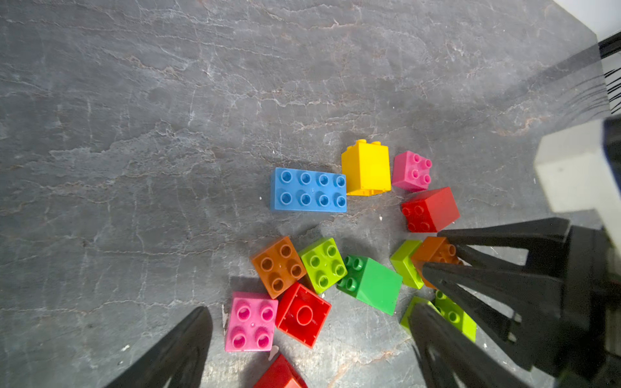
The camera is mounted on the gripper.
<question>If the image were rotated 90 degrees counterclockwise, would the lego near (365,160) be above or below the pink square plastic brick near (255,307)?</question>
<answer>above</answer>
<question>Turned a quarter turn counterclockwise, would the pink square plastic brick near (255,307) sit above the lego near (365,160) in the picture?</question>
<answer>no</answer>
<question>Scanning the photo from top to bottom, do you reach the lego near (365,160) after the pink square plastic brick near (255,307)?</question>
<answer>no</answer>
